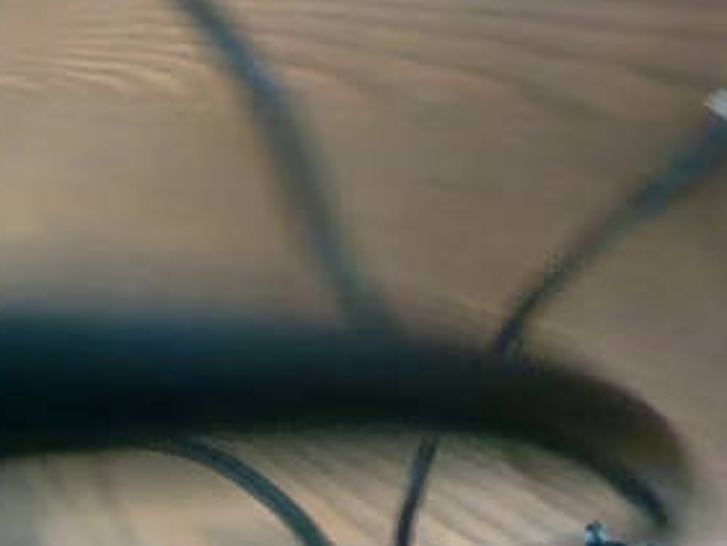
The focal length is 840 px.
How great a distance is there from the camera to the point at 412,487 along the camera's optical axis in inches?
12.62

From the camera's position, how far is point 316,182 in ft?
1.383

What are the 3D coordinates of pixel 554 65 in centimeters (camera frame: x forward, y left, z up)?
(35.5, -7.4, 8.2)

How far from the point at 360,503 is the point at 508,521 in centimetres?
6.5

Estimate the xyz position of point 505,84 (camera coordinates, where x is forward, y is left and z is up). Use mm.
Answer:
(368, -57, 78)

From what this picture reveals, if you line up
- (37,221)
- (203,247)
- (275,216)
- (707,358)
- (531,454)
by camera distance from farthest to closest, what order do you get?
(37,221)
(203,247)
(275,216)
(531,454)
(707,358)

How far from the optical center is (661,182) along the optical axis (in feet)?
1.008

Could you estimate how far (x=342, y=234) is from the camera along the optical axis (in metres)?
0.396

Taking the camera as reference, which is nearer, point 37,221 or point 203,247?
point 203,247

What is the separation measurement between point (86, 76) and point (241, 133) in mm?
227

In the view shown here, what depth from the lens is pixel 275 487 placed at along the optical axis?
36.4 cm

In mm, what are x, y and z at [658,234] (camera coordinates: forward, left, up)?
(300, -98, 12)

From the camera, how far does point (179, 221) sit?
48.5cm

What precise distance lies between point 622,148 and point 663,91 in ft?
0.077

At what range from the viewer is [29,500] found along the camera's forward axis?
48.3 centimetres

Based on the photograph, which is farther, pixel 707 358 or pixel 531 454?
pixel 531 454

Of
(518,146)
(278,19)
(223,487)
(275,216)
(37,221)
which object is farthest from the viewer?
(37,221)

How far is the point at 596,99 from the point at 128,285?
0.949 ft

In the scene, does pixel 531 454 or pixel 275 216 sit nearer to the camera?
pixel 531 454

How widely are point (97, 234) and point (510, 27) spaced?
0.301m

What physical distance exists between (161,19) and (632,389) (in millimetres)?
438

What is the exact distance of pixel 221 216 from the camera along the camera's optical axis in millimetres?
463

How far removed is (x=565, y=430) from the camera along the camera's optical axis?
0.960 ft
